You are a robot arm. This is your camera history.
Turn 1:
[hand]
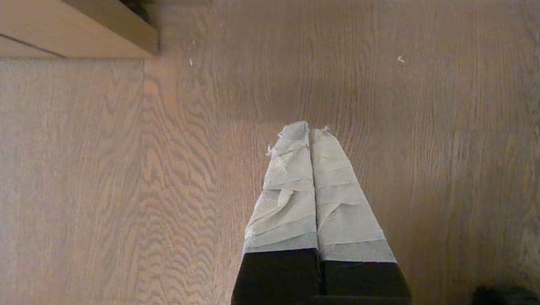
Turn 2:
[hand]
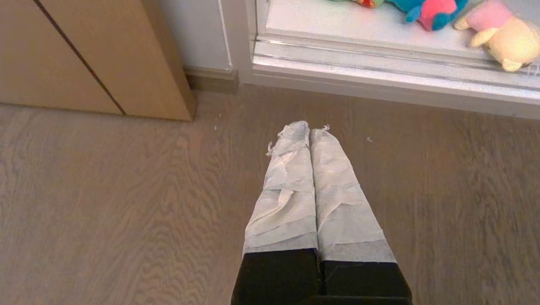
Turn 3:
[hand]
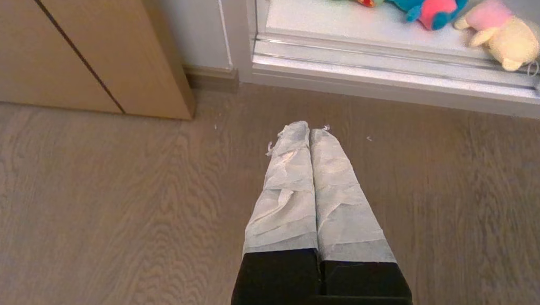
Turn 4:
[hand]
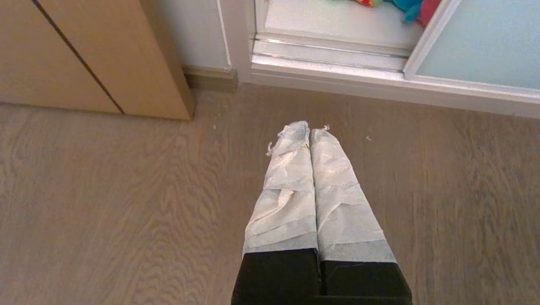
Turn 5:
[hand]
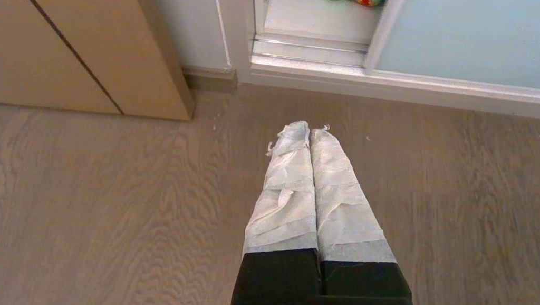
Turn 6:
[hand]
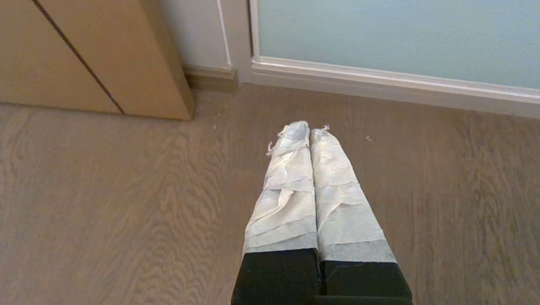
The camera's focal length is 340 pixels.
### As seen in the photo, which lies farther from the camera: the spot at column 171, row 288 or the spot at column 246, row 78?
the spot at column 246, row 78

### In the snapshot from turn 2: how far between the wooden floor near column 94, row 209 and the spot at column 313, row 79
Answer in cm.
~58.3 cm

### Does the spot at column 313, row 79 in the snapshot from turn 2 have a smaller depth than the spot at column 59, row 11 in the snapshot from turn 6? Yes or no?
no

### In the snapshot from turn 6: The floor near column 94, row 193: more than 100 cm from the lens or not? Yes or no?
no

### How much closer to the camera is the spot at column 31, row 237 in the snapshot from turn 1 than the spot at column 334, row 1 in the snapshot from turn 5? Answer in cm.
24.1 cm

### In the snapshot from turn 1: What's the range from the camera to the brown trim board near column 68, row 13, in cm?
~36.6 cm

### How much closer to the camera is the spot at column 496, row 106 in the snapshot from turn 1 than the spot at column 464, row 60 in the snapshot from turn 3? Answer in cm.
22.6 cm

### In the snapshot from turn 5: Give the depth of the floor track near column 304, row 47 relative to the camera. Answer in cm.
~83.8 cm

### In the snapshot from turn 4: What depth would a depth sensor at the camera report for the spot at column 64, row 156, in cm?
~79.8 cm

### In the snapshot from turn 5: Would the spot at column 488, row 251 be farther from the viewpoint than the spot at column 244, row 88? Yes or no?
no

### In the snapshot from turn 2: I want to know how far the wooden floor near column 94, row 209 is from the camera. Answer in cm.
~75.1 cm

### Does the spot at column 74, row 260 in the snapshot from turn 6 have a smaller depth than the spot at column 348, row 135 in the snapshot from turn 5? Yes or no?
yes

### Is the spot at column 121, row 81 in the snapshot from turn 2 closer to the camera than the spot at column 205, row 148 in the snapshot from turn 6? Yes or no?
yes

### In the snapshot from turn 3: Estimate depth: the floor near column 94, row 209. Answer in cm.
~75.0 cm

